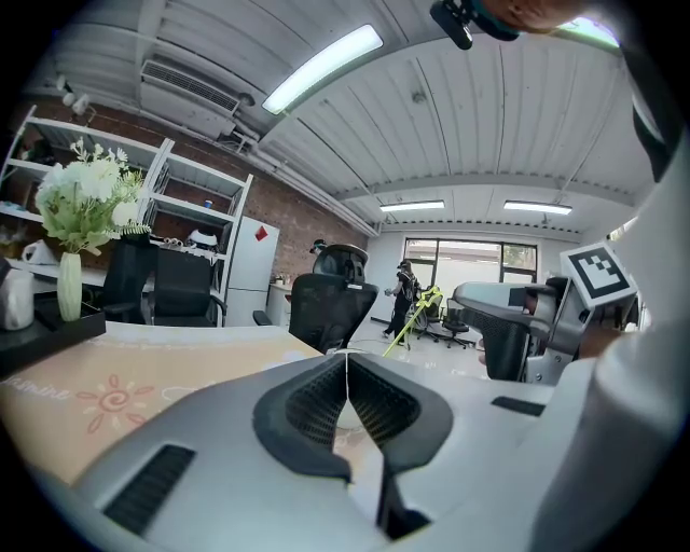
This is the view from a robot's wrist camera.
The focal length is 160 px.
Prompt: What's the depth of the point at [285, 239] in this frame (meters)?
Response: ~2.696 meters

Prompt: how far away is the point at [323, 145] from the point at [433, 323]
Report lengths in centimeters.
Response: ~412.6 centimeters

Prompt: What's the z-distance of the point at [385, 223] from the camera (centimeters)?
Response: ~454.9 centimeters

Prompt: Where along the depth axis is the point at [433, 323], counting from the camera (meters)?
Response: ~3.445 meters

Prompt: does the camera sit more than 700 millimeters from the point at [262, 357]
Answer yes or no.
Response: no

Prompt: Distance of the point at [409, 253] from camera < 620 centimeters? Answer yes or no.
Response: yes

